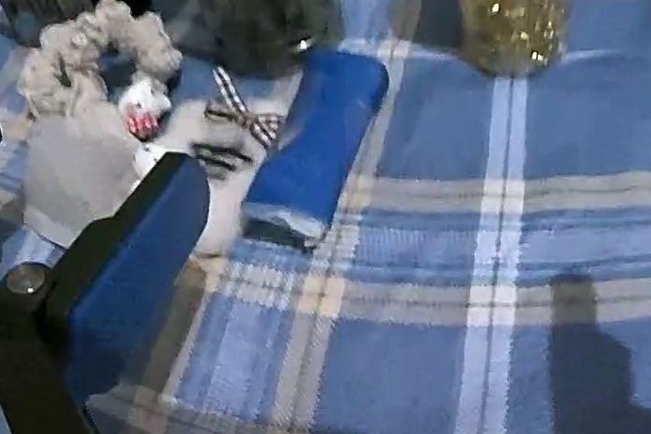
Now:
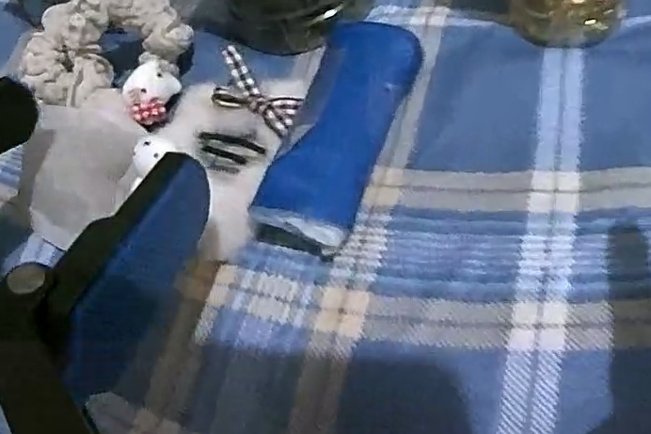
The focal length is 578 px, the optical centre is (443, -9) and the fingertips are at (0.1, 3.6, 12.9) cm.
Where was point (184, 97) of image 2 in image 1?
[176, 113]
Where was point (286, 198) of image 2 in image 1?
[275, 195]
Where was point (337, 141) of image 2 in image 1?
[317, 151]
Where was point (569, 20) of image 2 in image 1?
[516, 53]
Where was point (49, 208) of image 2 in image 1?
[51, 207]
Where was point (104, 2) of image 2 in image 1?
[105, 24]
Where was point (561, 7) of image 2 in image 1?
[509, 41]
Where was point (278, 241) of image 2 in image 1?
[264, 237]
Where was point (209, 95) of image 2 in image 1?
[201, 110]
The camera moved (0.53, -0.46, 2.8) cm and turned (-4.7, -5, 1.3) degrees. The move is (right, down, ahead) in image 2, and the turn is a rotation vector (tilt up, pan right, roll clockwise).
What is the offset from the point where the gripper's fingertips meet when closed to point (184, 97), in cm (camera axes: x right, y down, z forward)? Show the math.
Same point in image 1: (176, 113)
Lens distortion: too large to triangulate
Depth by eye ≈ 16.8 cm
Right of the camera ≈ -8.2 cm
Down from the camera ≈ 3.3 cm
From the fingertips = (right, down, depth) - fingertips = (-8.2, 3.3, 16.8) - (0.1, 3.6, 12.9) = (-8.3, -0.3, 3.9) cm
Would the fingertips close on that exact spot? no
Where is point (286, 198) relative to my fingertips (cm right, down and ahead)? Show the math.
Same point in image 1: (275, 195)
Lens distortion: significant, but it mostly cancels in the depth
With the camera's turn undone = (275, 195) rotated by (4.7, 5, -1.3) degrees = (336, 142)
Shift in y = 142 - 198 = -56 px
Pixels from centre = 142 - (-9) = 151 px
Depth = (focal length · move down - pixels from centre · move ahead) / shift = (578 · (-0.46) - 151 · 2.8) / (-56) = (-265.88 - 422.8) / (-56) = -688.68 / (-56) = 12.3 cm
Right of the camera ≈ -3.6 cm
Down from the camera ≈ 4.7 cm
From the fingertips = (right, down, depth) - fingertips = (-3.6, 4.7, 12.3) - (0.1, 3.6, 12.9) = (-3.7, 1.1, -0.6) cm
Would the fingertips close on that exact spot? maybe
